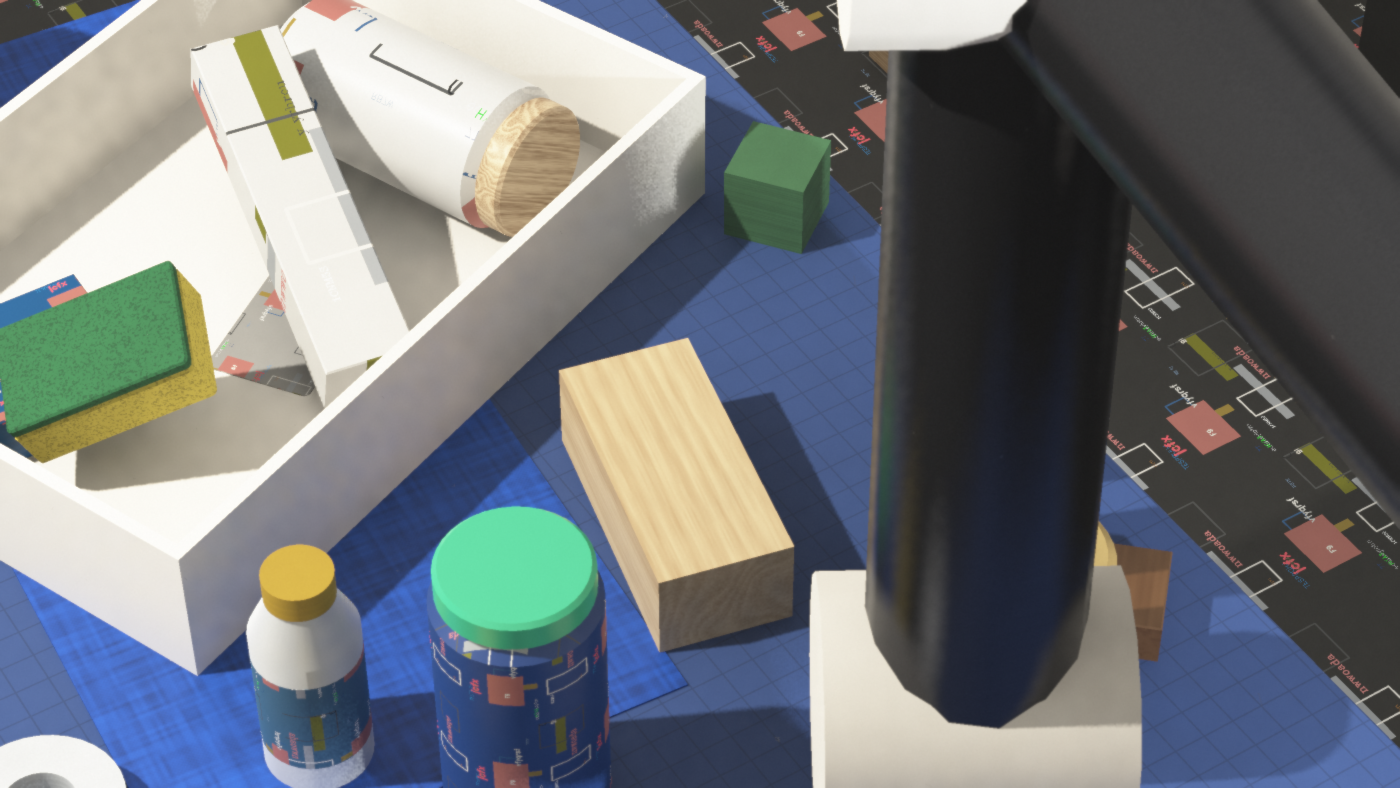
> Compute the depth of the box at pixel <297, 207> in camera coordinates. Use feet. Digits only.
5.2
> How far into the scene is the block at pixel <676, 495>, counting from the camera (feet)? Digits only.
4.8
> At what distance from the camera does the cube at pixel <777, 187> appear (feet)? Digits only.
5.3
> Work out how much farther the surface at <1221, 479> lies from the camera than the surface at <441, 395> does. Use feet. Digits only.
4.2
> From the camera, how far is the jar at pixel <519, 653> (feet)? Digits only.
4.3
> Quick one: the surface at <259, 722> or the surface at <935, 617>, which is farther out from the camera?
surface at <259, 722>
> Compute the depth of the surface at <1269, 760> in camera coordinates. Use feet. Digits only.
4.7
